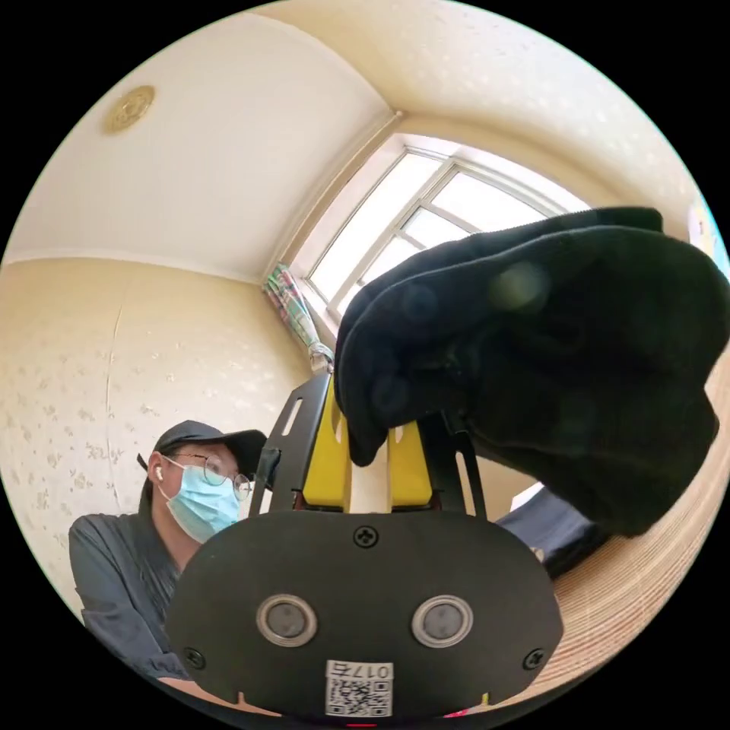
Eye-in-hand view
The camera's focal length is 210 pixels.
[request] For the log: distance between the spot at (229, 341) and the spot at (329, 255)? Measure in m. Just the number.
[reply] 1.32
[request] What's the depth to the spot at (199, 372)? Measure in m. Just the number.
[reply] 0.97
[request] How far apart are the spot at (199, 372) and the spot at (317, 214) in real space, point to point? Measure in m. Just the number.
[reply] 1.73
